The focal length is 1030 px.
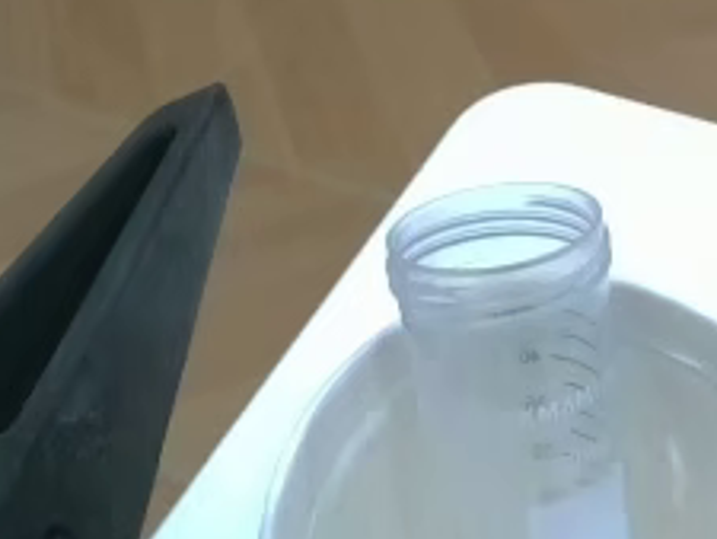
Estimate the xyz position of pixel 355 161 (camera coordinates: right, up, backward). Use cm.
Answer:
(0.1, 13.6, -130.1)

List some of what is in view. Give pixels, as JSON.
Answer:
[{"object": "empty tube", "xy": [495, 282]}]

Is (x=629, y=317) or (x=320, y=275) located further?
(x=320, y=275)

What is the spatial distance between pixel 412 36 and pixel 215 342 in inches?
20.65

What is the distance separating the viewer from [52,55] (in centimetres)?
154.3

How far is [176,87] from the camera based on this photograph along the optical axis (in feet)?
4.749

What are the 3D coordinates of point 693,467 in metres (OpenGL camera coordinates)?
(0.050, -0.029, -0.150)

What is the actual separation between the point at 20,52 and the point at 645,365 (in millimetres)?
1534

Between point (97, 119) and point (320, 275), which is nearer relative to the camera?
point (320, 275)

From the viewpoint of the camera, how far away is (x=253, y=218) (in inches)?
50.09

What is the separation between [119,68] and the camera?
58.91 inches

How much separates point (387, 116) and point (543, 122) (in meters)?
1.049

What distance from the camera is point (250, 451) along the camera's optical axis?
9.85 inches

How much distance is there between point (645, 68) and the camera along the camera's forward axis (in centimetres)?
129.9

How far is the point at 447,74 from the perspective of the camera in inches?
53.79

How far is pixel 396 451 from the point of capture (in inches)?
5.84

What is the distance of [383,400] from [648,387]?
0.132 ft
